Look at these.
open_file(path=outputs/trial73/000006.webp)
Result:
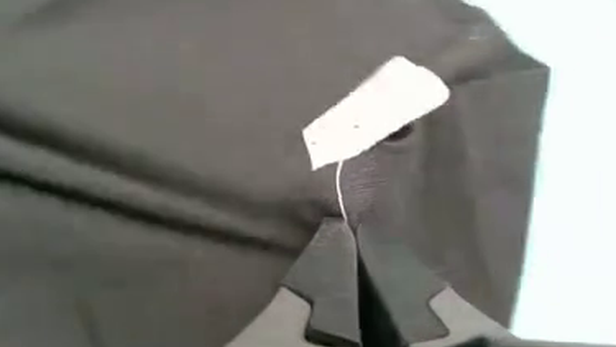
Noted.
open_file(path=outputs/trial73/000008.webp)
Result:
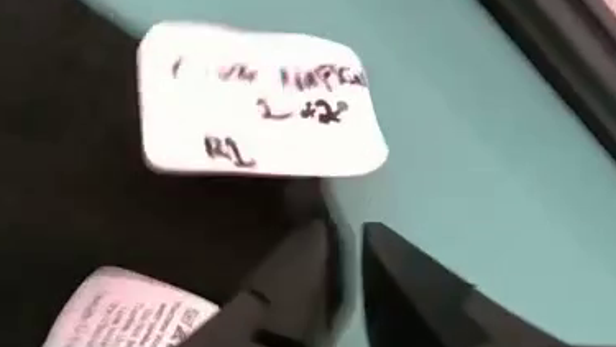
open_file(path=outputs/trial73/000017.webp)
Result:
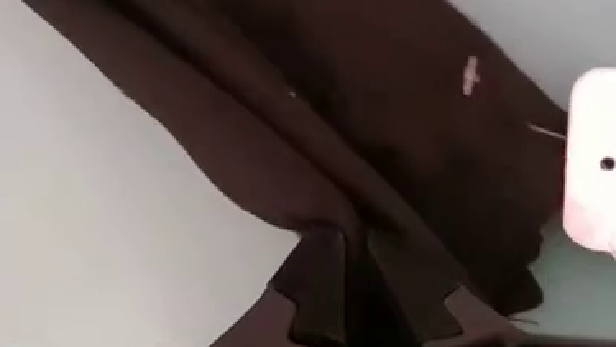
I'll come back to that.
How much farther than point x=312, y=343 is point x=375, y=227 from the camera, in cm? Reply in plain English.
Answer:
Relative to point x=312, y=343, point x=375, y=227 is further back by 5.7 centimetres.
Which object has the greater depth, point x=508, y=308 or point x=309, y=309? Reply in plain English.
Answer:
Between point x=508, y=308 and point x=309, y=309, the object deeper in the scene is point x=508, y=308.
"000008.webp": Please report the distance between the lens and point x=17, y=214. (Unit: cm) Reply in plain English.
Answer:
Point x=17, y=214 sits 9.5 centimetres from the camera.
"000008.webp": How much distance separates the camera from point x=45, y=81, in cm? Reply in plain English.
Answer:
Seen from the camera, point x=45, y=81 lies at a depth of 10.1 centimetres.
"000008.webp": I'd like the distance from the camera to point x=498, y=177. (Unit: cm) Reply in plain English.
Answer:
Judging by eye, point x=498, y=177 is 14.8 centimetres from the camera.
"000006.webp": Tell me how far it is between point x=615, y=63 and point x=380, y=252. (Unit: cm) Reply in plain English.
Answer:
Point x=615, y=63 and point x=380, y=252 are 23.3 centimetres apart.
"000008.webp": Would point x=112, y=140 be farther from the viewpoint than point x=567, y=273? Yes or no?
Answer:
no
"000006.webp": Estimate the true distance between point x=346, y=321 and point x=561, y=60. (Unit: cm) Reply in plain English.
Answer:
Measured in 3D, the distance from point x=346, y=321 to point x=561, y=60 is 22.9 centimetres.
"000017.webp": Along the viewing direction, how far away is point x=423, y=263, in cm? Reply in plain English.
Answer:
The distance between the lens and point x=423, y=263 is 8.4 centimetres.
